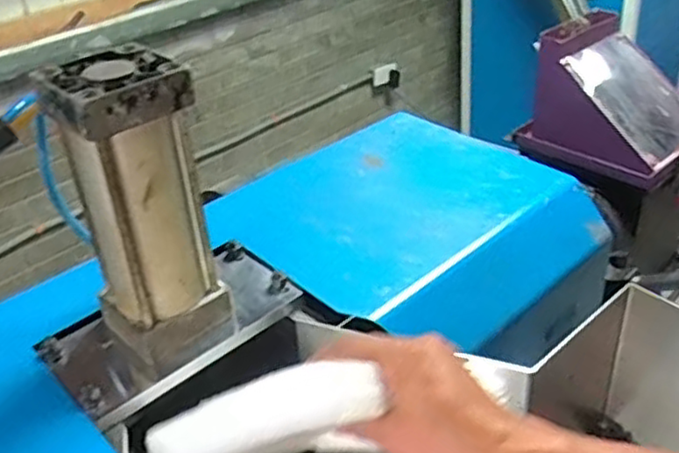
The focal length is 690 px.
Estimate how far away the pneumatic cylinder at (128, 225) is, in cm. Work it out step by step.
Edges: (101, 51), (193, 358)
Physical size ~ 28.1 cm
Apparent size = sqrt((193 - 101)**2 + (358 - 51)**2) = 320 px
Depth = focal length * physical size / apparent size = 690 * 28.1 / 320 = 60.6 cm
